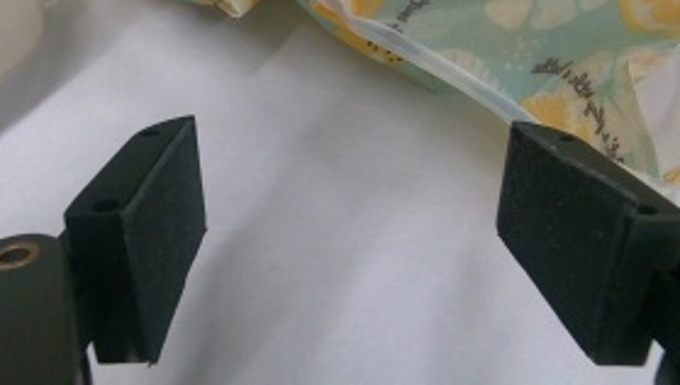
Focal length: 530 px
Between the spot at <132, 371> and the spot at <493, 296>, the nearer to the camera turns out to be the spot at <132, 371>.
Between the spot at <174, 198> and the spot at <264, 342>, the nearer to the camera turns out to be the spot at <174, 198>.
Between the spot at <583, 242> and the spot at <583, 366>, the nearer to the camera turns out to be the spot at <583, 242>.
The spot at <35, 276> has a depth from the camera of 66 millimeters.
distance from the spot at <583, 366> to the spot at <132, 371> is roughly 124 millimeters
